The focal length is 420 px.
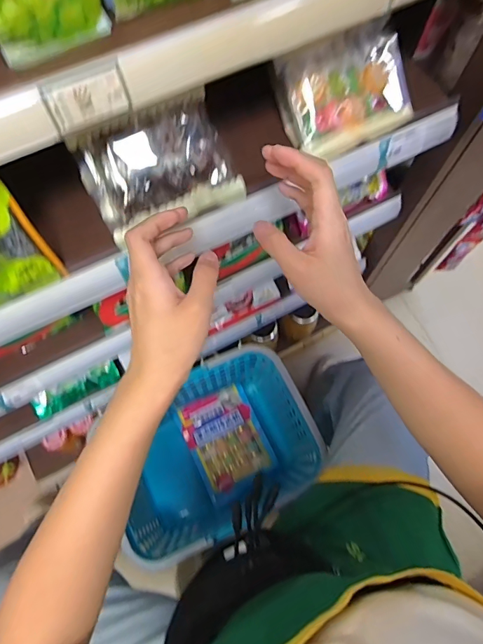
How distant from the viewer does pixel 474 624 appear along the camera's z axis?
282 millimetres

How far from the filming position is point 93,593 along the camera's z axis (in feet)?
1.045

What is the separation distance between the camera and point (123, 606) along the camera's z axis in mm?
597

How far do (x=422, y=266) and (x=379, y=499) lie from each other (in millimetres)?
830

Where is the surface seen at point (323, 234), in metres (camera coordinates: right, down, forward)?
(0.065, -0.069, 0.331)

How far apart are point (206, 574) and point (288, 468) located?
0.395m

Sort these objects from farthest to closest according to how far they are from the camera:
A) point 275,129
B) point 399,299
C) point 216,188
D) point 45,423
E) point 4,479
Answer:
point 399,299, point 4,479, point 45,423, point 275,129, point 216,188

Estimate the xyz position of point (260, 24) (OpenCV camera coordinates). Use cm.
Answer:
(1.9, -29.7, 41.8)

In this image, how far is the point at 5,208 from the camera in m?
0.382

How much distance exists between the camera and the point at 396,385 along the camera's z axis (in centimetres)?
38.7

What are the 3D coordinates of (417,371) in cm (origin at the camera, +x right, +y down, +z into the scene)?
(15.4, 4.3, 36.6)

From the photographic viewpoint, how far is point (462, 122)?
579 millimetres

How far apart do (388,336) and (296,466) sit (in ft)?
1.915

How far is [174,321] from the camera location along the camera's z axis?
310mm

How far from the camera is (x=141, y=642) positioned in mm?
568

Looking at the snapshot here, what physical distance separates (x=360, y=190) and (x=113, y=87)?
0.442 meters

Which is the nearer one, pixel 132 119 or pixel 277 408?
pixel 132 119

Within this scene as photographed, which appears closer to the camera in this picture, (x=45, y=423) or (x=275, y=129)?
(x=275, y=129)

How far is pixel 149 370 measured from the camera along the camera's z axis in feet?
1.039

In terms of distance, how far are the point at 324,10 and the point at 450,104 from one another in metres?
0.236

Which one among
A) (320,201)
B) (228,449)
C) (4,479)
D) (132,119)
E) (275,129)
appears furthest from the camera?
(4,479)

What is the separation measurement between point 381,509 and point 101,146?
0.581m

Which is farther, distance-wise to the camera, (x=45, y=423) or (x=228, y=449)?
(x=228, y=449)
